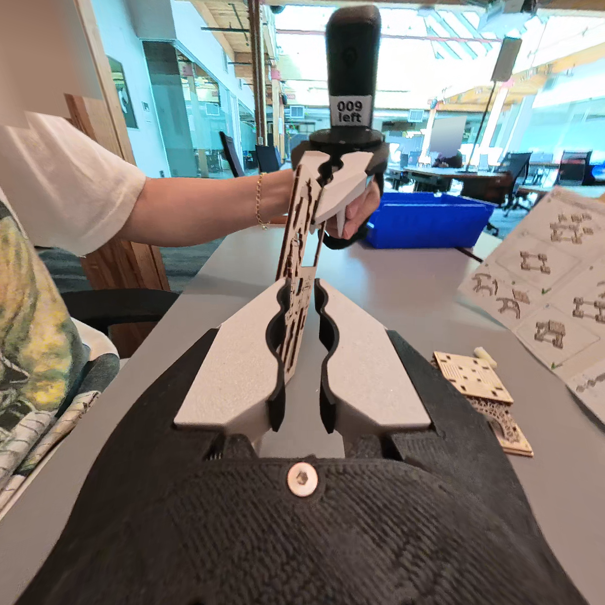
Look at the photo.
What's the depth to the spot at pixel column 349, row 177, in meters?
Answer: 0.194
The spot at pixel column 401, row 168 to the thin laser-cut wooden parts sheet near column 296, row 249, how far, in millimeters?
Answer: 4667
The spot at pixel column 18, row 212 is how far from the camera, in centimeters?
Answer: 28.4
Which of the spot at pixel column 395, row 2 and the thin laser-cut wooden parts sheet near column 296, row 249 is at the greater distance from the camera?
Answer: spot at pixel column 395, row 2
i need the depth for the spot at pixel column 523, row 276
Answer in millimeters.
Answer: 329
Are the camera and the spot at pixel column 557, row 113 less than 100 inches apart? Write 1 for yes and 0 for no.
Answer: 0
